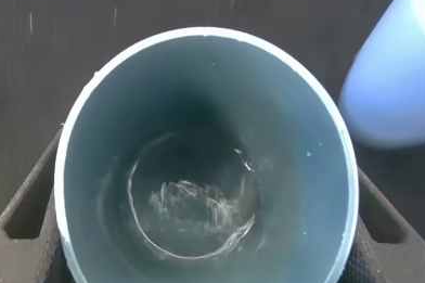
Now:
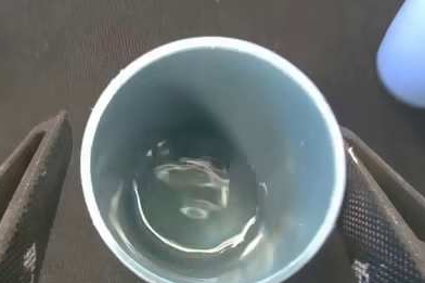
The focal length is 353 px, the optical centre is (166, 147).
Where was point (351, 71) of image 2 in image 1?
hidden
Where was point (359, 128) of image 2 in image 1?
hidden
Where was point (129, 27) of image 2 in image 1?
hidden
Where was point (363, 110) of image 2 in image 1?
hidden
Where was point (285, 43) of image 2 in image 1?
hidden
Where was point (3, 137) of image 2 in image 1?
[3, 181]
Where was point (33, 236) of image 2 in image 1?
on the gripper
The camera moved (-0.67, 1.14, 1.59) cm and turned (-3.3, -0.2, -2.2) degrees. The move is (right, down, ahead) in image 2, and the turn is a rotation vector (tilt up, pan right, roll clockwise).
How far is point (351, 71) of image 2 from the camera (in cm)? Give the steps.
In image 1: hidden, so can't triangulate
Depth by eye ~ 21.4 cm
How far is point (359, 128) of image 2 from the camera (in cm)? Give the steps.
In image 1: hidden, so can't triangulate
Depth by eye ~ 20.4 cm
